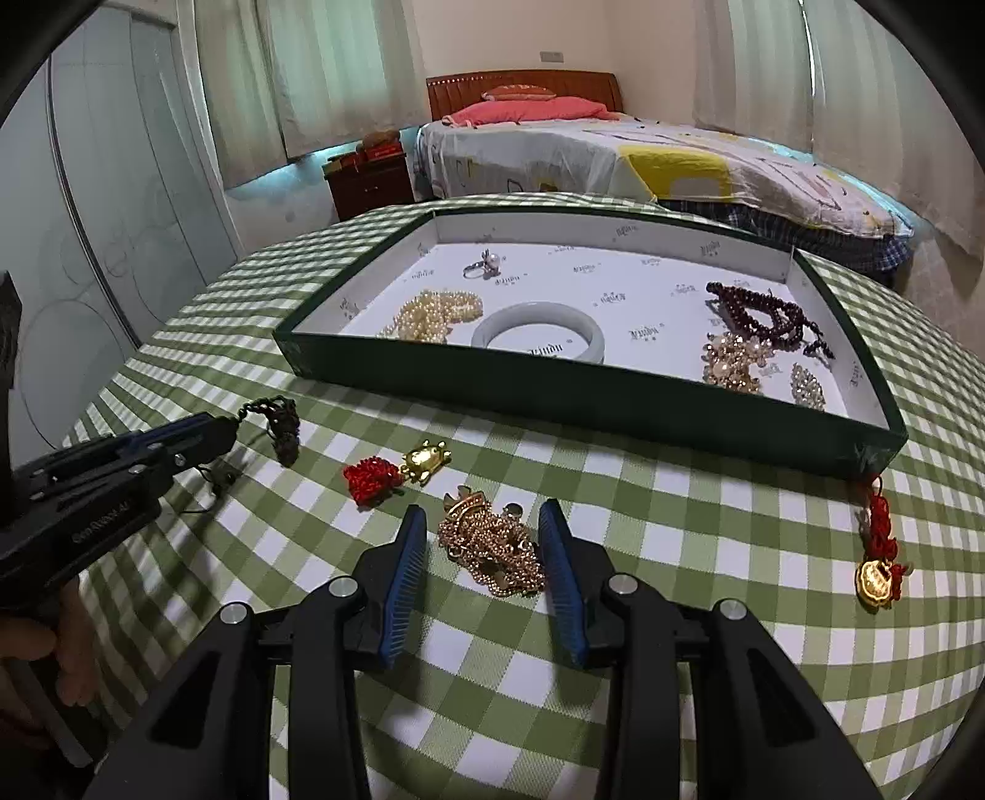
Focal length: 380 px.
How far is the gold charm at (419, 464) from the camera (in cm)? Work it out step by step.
Real size ≈ 2.2 cm
Edges: (405, 478), (444, 441)
Size in the image = √((444 − 405)² + (478 − 441)²) = 54 px
Distance = focal length × real size / size in the image = 380 × 2.2 / 54 = 15.5 cm
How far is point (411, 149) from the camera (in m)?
1.881
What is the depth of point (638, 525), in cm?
12.2
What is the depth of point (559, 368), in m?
0.134
